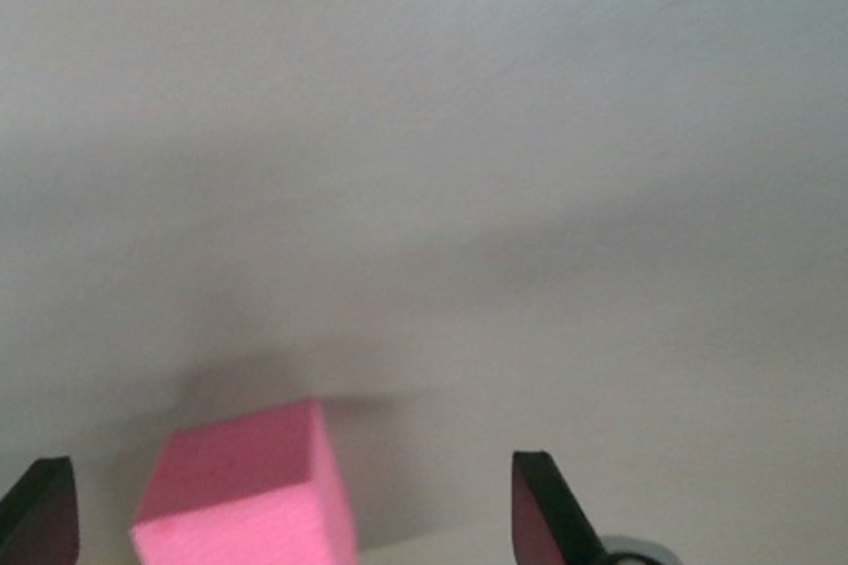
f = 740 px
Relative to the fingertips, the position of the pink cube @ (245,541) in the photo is lower.
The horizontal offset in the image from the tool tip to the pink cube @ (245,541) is 2cm left.
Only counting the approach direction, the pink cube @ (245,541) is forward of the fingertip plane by 5cm.
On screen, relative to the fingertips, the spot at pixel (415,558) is lower.
